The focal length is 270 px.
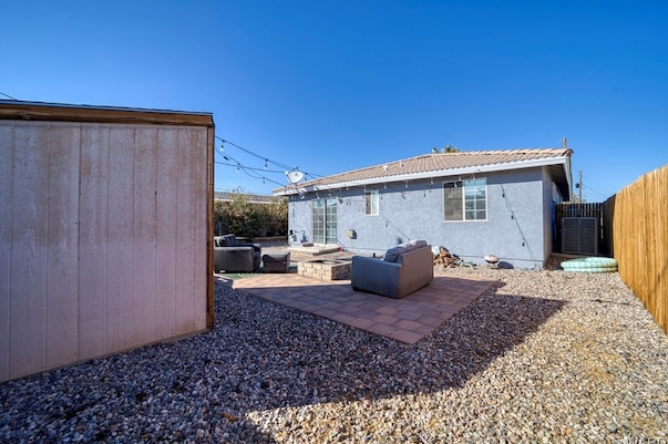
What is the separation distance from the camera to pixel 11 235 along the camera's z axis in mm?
2525

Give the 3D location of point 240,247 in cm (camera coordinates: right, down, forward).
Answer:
(-274, 75, 786)

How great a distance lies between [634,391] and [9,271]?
573 centimetres

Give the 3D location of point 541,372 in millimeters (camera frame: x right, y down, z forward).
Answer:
(2024, 1473, 2633)

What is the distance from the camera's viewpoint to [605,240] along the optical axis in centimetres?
1046

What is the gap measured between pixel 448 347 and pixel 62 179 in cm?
457

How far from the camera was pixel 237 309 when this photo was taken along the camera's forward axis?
4.49 m

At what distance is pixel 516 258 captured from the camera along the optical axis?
8007mm

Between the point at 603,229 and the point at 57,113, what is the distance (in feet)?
51.7

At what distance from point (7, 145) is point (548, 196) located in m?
12.2

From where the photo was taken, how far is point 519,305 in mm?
4757

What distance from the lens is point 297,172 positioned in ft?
42.1

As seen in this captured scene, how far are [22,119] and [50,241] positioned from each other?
47.8 inches

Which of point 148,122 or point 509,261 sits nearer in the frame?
point 148,122

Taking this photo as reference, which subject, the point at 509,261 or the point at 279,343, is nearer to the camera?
the point at 279,343

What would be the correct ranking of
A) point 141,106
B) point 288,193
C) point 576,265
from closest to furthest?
point 141,106 < point 576,265 < point 288,193

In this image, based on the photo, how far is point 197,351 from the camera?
9.98ft

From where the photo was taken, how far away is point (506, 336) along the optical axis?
3.51 metres

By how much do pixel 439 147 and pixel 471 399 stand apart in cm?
2243

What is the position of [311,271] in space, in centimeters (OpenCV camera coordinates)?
(-59, 131, 704)

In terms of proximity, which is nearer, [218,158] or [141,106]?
[141,106]

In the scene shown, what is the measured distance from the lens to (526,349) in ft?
10.3

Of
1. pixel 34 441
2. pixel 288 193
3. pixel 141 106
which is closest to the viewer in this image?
pixel 34 441
